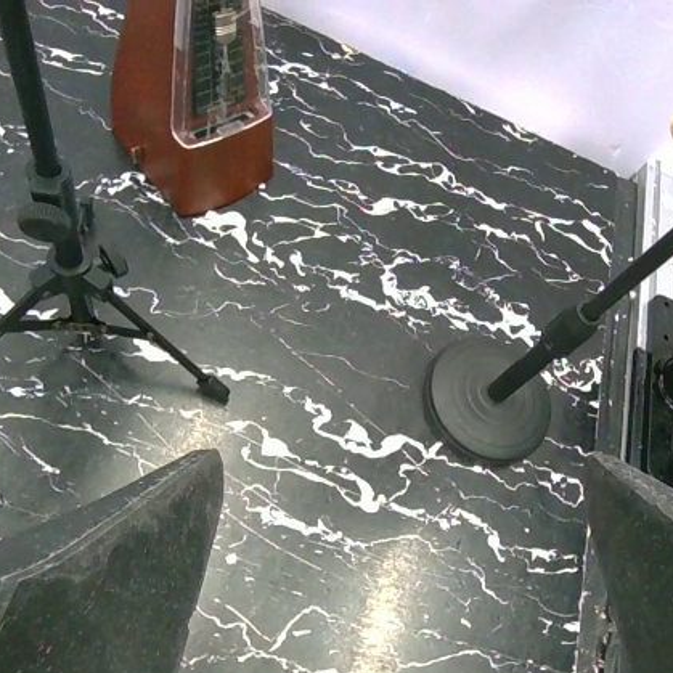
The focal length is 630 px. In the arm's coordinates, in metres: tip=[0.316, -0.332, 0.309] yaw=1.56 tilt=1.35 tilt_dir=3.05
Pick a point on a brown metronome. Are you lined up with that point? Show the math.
Brown metronome: at (191, 111)
Going straight down, the gripper lands at: (255, 612)
Offset right in the image ~ -0.089 m
Offset up in the image ~ 0.316 m
Image right, in the arm's axes = (cos(yaw), sin(yaw)) = (cos(1.56), sin(1.56)) = (0.011, 1.000)
Image up, in the arm's axes = (-sin(yaw), cos(yaw)) = (-1.000, 0.011)
Move = offset right * image right + offset up * image up = -0.089 * (0.011, 1.000) + 0.316 * (-1.000, 0.011) = (-0.317, -0.086) m
Goal = tip + move = (0.316, -0.332) + (-0.317, -0.086) = (-0.001, -0.418) m
Distance to move = sqrt((-0.317)**2 + (-0.086)**2) = 0.328 m
Lined up (within 0.02 m)? 0.328 >= 0.02, so no
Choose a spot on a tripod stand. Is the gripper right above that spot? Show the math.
Tripod stand: at (81, 269)
Going straight down, the gripper lands at: (255, 612)
Offset right in the image ~ -0.127 m
Offset up in the image ~ 0.169 m
Image right, in the arm's axes = (cos(yaw), sin(yaw)) = (cos(1.56), sin(1.56)) = (0.011, 1.000)
Image up, in the arm's axes = (-sin(yaw), cos(yaw)) = (-1.000, 0.011)
Move = offset right * image right + offset up * image up = -0.127 * (0.011, 1.000) + 0.169 * (-1.000, 0.011) = (-0.170, -0.125) m
Goal = tip + move = (0.316, -0.332) + (-0.170, -0.125) = (0.146, -0.457) m
Distance to move = sqrt((-0.170)**2 + (-0.125)**2) = 0.211 m
Lined up (within 0.02 m)? 0.211 >= 0.02, so no
